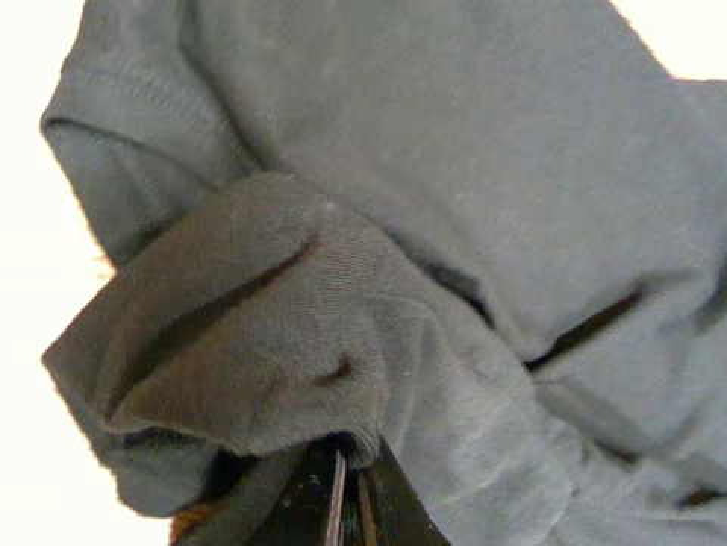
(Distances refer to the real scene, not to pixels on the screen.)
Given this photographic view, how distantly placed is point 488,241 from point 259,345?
0.476 ft

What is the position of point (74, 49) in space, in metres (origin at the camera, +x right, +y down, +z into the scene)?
(-0.106, -0.082, 0.176)

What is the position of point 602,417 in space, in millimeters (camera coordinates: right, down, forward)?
(119, 72, 247)

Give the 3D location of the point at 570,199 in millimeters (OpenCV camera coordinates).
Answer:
(100, -36, 240)

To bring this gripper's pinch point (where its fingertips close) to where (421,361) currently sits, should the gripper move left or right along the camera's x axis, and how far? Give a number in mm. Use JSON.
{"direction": "right", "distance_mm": 21}

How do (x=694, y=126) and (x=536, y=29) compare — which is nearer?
(x=536, y=29)

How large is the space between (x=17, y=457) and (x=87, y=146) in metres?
0.115

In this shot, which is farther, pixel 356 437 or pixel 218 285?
pixel 218 285

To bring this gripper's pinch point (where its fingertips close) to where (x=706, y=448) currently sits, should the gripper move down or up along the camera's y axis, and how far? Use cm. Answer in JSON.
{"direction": "down", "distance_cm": 6.0}

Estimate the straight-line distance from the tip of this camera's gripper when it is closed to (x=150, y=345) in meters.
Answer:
0.060

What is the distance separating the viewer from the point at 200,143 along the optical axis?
184mm

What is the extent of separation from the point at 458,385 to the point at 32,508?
0.522ft

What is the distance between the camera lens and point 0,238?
0.171 meters

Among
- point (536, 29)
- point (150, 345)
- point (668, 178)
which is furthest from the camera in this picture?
point (668, 178)

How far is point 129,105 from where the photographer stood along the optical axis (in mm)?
176

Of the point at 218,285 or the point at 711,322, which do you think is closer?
the point at 218,285

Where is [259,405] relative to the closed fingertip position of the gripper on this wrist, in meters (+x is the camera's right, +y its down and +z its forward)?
(-0.018, -0.007, 0.004)

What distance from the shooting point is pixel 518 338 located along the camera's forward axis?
0.756 ft

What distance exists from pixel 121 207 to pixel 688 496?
0.304 m

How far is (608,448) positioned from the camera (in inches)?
9.78

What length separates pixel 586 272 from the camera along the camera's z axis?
242 millimetres

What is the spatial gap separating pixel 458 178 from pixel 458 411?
0.107 metres

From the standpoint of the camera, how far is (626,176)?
0.823 ft

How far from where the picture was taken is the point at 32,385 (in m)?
0.174

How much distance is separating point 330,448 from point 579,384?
0.647 ft

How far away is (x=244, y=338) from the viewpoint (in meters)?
0.111

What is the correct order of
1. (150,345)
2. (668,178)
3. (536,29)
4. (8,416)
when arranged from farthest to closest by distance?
(668,178)
(536,29)
(8,416)
(150,345)
